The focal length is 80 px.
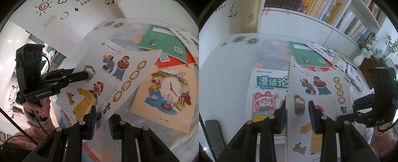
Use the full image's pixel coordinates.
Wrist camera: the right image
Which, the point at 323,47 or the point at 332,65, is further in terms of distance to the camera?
the point at 323,47

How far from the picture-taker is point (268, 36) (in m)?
0.39

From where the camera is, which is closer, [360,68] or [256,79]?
[256,79]

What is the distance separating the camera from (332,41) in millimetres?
497

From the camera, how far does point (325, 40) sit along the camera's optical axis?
49.4cm

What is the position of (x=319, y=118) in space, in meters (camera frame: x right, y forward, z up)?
(0.025, 0.076, -0.039)

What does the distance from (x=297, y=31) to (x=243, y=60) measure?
38.1cm

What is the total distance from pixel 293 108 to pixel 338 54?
60.0 centimetres

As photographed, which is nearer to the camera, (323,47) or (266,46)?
(266,46)

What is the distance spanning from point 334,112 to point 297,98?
3.20 inches

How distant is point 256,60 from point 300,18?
14.49 inches

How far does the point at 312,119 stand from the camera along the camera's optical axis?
0.09m

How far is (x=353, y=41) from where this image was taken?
466mm

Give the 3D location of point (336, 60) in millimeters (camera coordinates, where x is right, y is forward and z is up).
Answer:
(243, 413, 137)

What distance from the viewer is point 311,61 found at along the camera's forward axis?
31.1 centimetres

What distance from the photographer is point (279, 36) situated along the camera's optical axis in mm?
420

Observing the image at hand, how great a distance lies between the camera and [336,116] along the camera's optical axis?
129 millimetres
